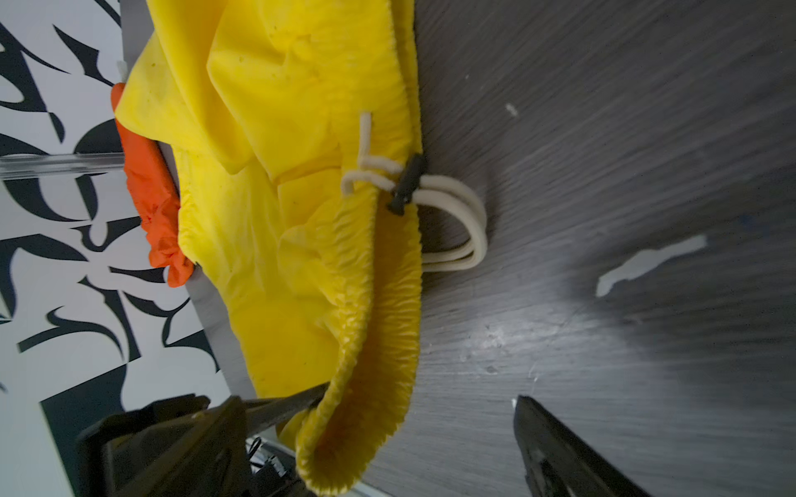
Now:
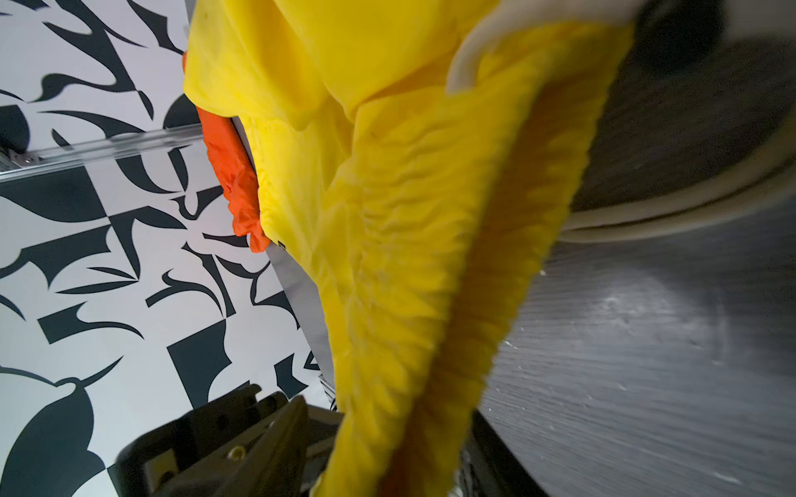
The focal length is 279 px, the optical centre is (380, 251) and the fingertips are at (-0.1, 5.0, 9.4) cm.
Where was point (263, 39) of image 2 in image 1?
[207, 108]
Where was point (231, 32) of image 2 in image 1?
[176, 89]
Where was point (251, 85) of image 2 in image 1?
[190, 131]
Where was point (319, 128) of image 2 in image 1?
[249, 172]
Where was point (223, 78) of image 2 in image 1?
[163, 118]
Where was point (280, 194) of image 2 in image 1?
[209, 217]
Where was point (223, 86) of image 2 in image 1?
[162, 123]
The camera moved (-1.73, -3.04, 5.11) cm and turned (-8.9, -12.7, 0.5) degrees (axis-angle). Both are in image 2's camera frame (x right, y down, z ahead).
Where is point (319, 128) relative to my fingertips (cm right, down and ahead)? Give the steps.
Match in image 1: (249, 172)
Lens distortion: small
Without the rotation = (249, 172) rotated by (8.9, 12.7, -0.5) degrees = (313, 132)
Shift in x = 313 − 319 = -6 px, too small to triangulate
Depth by eye ≈ 18.9 cm
Right of the camera ≈ -4.2 cm
Down from the camera ≈ -7.8 cm
Offset = (right, down, depth) − fingertips = (-4.2, -7.8, 18.9) − (-0.1, 5.0, 9.4) = (-4.1, -12.8, 9.5) cm
Would closing now pinch that exact spot? no
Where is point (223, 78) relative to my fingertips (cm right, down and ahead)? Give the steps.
Match in image 1: (163, 118)
Lens distortion: small
Without the rotation = (163, 118) rotated by (8.9, 12.7, -0.5) degrees = (235, 85)
Shift in x = 235 − 223 = 12 px
Pixels from centre = 235 − 380 = -145 px
Depth = (focal length × move right − pixels from centre × move ahead) / shift = (279 × (-1.73) − (-145) × 5.11) / 12 = (-482.67 − (-740.95)) / 12 = 258.28 / 12 = 21.5 cm
Right of the camera ≈ -12.0 cm
Down from the camera ≈ -12.5 cm
Offset = (right, down, depth) − fingertips = (-12.0, -12.5, 21.5) − (-0.1, 5.0, 9.4) = (-11.9, -17.5, 12.1) cm
Would closing now pinch that exact spot? no
